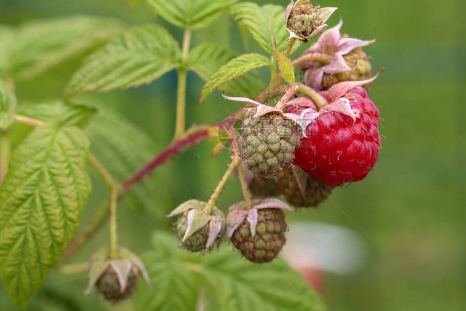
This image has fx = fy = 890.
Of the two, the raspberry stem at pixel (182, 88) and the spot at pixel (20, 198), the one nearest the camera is the spot at pixel (20, 198).
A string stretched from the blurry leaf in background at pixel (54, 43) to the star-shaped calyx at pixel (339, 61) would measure 11.5 centimetres.
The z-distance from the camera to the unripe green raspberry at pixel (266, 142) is 16.4 centimetres.
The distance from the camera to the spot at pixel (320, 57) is 18.3 centimetres.
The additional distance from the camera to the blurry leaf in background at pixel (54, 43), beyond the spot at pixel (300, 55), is 7.7 centimetres.
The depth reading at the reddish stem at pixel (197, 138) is 20.0 centimetres.
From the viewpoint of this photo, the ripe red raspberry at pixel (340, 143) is 17.4 centimetres away.
